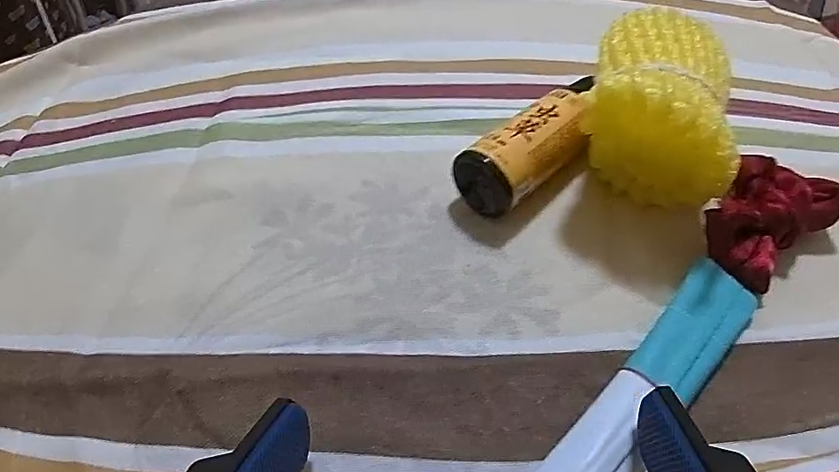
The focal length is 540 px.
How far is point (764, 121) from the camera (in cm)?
21.0
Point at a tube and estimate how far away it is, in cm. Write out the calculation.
Pixel: (526, 151)
Opposite edges: (511, 117), (553, 176)
Size in the image = sqrt((553 - 511)^2 + (176 - 117)^2) = 72 px
Physical size: about 2.3 cm
Depth = focal length * physical size / size in the image = 540 * 2.3 / 72 = 17.2 cm
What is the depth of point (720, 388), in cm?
13.5
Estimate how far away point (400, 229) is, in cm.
16.9
